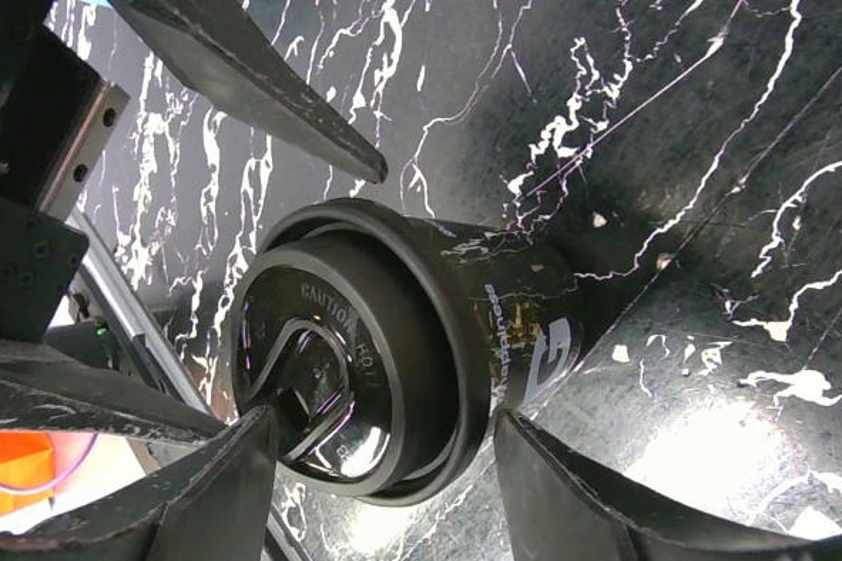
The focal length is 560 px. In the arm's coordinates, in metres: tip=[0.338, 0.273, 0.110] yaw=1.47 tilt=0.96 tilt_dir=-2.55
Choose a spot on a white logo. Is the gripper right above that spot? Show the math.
White logo: at (540, 352)
Spot straight below the gripper: (385, 420)
Gap right in the image ~ 0.019 m
Gap up in the image ~ 0.014 m
Image right, in the arm's axes = (cos(yaw), sin(yaw)) = (cos(1.47), sin(1.47)) = (0.101, 0.995)
Image up, in the arm's axes = (-sin(yaw), cos(yaw)) = (-0.995, 0.101)
Move = gap right * image right + gap up * image up = 0.019 * (0.101, 0.995) + 0.014 * (-0.995, 0.101) = (-0.012, 0.020) m
Goal = tip + move = (0.338, 0.273) + (-0.012, 0.020) = (0.326, 0.293) m
Distance to move = sqrt((-0.012)**2 + 0.020**2) = 0.023 m
Lined up (within 0.02 m)? 0.023 >= 0.02, so no
